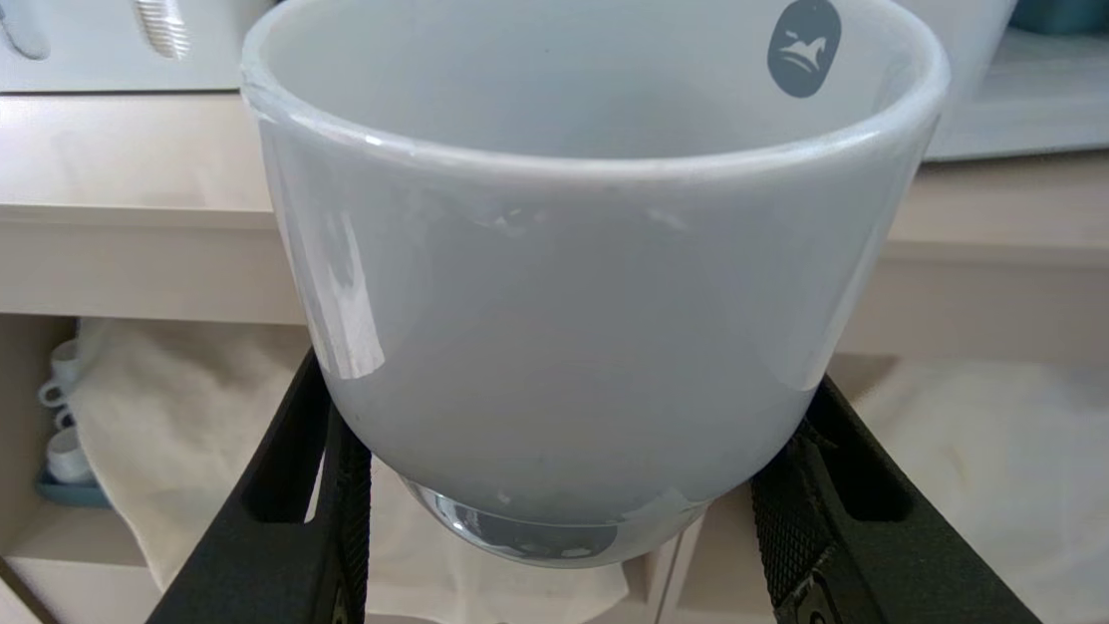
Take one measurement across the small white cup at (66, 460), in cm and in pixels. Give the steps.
Physical span ≈ 6.8 cm
Edges: (56, 434), (75, 484)
Apparent span = √((75 − 56)² + (484 − 434)²) = 53 px
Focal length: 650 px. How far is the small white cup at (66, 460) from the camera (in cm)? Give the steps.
Depth = focal length × physical span / apparent span = 650 × 6.8 / 53 = 83.4 cm
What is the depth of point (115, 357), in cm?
79.1
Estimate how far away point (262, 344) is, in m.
0.768
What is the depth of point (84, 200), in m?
0.461
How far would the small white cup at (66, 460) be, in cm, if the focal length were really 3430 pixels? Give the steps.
Depth = focal length × physical span / apparent span = 3430 × 6.8 / 53 = 440.1 cm
